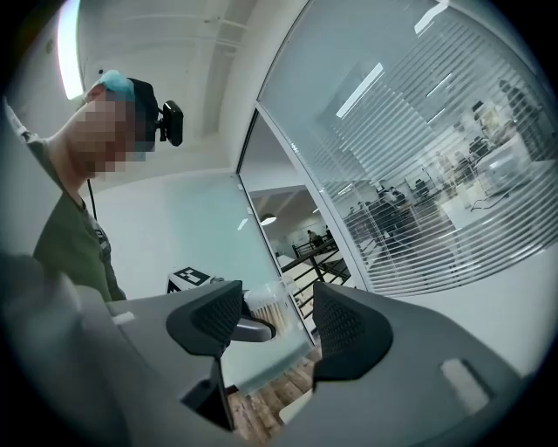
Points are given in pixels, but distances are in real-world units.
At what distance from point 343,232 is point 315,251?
148.7 cm

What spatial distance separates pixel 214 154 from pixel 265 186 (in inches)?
37.99

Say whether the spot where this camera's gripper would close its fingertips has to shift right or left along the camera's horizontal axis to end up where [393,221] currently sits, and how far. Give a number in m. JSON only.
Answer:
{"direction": "right", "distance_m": 0.456}

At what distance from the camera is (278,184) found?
6.717 ft

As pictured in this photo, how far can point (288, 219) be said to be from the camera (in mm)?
4298

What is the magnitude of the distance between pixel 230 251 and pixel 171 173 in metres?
1.330

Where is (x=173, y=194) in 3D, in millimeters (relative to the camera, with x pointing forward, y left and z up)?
(1164, 1133, 252)

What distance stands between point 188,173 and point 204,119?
1020mm

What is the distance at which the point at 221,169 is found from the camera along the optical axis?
1.561 m

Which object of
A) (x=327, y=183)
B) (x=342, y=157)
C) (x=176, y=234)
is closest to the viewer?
(x=342, y=157)

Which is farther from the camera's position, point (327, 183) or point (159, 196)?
point (159, 196)

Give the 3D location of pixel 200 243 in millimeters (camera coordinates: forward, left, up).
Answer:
(1124, 743, -238)

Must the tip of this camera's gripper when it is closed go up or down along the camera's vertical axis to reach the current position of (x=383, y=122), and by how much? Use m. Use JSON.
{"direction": "up", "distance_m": 0.408}

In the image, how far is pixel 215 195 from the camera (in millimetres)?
1392

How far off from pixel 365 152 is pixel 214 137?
2395 millimetres

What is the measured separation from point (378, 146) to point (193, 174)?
1722 mm

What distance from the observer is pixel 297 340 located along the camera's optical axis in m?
1.081

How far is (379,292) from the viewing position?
19.41 inches

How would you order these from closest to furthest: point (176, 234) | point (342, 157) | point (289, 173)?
point (342, 157), point (176, 234), point (289, 173)

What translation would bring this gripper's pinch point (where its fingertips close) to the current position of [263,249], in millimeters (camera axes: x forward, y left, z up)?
(1278, 163, -284)

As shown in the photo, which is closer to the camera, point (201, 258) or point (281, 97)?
point (281, 97)

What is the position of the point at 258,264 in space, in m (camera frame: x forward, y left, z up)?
(1.285, 0.214, -0.479)

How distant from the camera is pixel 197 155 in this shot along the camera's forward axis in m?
1.686

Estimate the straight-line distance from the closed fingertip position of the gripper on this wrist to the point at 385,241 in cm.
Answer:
57.5

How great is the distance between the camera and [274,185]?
2.004 meters

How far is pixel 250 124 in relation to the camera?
105.6 centimetres

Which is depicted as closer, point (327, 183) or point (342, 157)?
point (342, 157)
